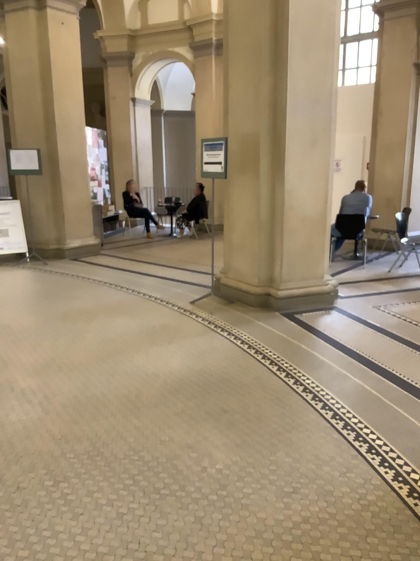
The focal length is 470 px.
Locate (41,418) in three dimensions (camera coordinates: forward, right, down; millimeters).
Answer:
(2947, -1061, 874)

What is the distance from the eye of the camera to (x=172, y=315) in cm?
489

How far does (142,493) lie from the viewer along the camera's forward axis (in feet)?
7.48

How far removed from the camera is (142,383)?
3.42m

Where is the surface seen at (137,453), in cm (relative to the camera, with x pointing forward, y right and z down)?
(259, -40, 96)

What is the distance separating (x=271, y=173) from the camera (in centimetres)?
497

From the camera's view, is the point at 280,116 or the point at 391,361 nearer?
the point at 391,361

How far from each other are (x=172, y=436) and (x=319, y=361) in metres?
1.51

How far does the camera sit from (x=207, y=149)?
490cm

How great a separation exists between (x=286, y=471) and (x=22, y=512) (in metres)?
1.29

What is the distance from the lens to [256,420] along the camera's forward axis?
2910mm

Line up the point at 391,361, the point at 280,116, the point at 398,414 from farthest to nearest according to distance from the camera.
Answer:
the point at 280,116 → the point at 391,361 → the point at 398,414

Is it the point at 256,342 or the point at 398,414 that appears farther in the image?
the point at 256,342

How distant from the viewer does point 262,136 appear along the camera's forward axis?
4969 mm

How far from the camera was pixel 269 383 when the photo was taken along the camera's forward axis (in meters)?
3.41

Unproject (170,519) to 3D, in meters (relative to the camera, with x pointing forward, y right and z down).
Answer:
(2.11, -0.18, 1.08)

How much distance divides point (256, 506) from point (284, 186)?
337 centimetres

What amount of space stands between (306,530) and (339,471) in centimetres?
47

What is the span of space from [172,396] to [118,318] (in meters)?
1.79

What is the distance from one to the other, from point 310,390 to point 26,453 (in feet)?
6.12

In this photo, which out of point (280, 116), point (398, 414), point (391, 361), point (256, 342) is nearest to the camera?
point (398, 414)

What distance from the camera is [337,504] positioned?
7.19ft

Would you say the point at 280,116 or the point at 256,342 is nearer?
the point at 256,342
